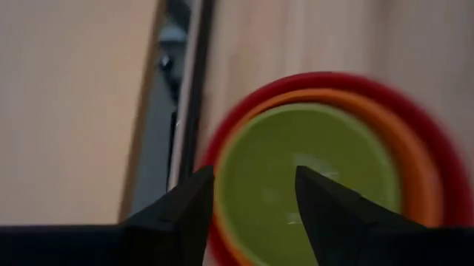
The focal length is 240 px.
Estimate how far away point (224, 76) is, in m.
0.398
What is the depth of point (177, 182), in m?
0.397
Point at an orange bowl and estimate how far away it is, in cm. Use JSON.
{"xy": [422, 192], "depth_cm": 22.2}
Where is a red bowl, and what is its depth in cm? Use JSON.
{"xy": [358, 84], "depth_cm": 24.2}
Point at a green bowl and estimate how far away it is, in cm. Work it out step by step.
Position in the image: (304, 134)
Opposite edges: (223, 228), (374, 135)
Size in pixels = √((374 − 223)² + (228 − 135)²) = 177 px
Real size ≈ 19.6 cm
Distance = focal length × real size / size in pixels = 240 × 19.6 / 177 = 26.6 cm
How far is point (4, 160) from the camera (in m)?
0.493
